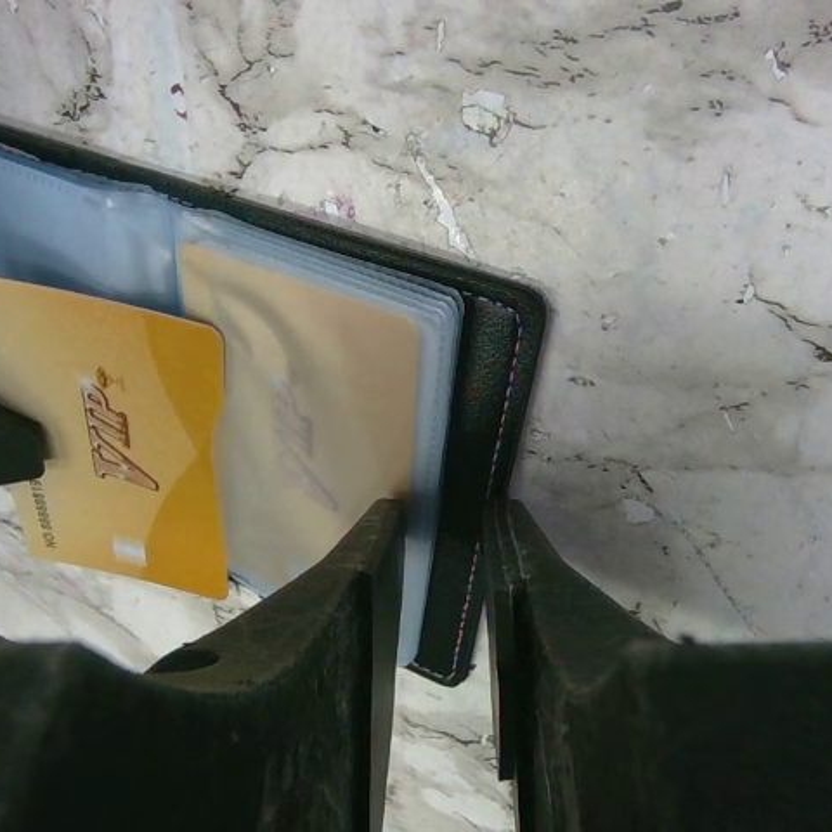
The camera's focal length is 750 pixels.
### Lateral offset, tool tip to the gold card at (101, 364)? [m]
left by 0.073 m

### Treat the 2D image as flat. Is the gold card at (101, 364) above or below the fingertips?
above

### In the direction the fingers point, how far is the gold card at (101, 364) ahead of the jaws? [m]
0.029 m

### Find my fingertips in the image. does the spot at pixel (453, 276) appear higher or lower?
higher

